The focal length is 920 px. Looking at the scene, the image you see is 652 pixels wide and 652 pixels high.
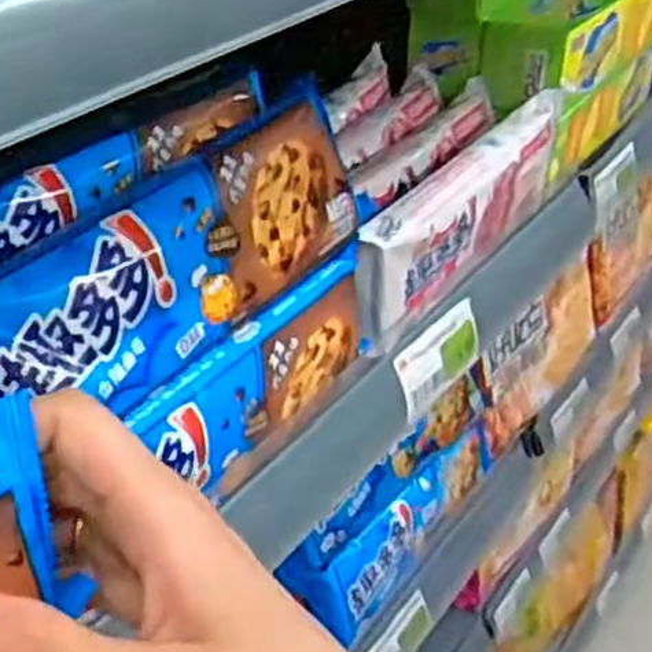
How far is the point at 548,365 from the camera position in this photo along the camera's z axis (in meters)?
0.787

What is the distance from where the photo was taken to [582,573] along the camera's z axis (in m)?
1.152

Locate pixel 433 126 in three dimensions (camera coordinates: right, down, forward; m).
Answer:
(0.066, -0.124, 0.578)

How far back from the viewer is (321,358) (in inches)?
16.61

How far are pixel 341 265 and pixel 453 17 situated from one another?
249 millimetres

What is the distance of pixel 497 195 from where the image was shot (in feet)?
1.747

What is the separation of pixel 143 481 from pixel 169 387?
0.413ft

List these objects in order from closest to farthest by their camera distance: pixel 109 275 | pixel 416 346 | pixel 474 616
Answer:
pixel 109 275 → pixel 416 346 → pixel 474 616

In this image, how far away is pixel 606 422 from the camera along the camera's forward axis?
1097 millimetres

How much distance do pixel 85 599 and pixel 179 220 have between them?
0.486ft

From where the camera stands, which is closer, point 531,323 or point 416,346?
point 416,346

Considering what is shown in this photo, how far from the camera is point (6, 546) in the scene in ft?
0.727

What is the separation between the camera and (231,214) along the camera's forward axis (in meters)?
0.367

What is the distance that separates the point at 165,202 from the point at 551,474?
71.7 centimetres

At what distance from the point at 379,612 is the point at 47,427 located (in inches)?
17.47

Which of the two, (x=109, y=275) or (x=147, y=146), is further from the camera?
(x=147, y=146)

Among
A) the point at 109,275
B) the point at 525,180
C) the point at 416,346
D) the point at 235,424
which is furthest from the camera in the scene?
the point at 525,180

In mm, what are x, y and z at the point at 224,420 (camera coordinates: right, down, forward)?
(-42, 39, 371)

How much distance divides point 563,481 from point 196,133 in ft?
2.355

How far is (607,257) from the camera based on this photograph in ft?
2.850

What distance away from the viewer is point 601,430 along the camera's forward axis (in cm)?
108.2

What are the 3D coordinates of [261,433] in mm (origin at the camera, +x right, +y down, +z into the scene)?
(-28, 46, 392)

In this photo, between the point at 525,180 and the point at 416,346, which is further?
the point at 525,180
